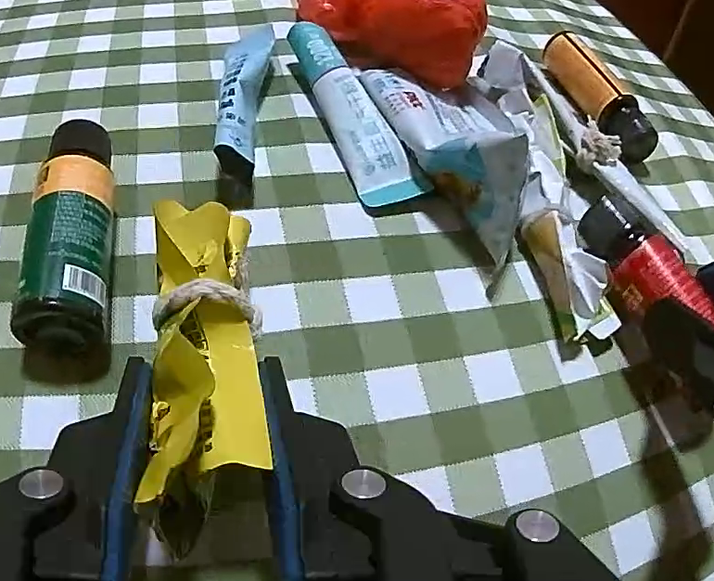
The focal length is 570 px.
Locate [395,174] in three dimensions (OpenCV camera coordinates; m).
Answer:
(0.013, -0.037, 0.184)

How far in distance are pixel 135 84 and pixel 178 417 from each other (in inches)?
6.00

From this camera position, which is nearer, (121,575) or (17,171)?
(121,575)

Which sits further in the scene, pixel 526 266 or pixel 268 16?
pixel 268 16

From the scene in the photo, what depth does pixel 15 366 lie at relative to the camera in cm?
12.7

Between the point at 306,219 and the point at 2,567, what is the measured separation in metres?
0.14

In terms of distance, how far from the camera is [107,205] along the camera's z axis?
14.3 cm

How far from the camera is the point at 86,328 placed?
12.4 cm

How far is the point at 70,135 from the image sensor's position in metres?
0.15

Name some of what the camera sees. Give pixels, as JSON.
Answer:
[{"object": "yellow string-tied wrapper", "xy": [206, 370]}]

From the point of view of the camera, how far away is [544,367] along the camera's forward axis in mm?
160

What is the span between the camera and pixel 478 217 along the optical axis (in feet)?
0.58

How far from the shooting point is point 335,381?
14.5cm

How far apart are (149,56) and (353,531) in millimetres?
209

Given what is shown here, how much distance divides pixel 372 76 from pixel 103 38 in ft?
0.40

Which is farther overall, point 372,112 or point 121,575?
point 372,112

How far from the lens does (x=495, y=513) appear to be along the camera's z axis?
13.3 centimetres

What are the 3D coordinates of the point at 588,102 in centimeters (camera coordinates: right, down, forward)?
(10.8, -7.9, 23.2)
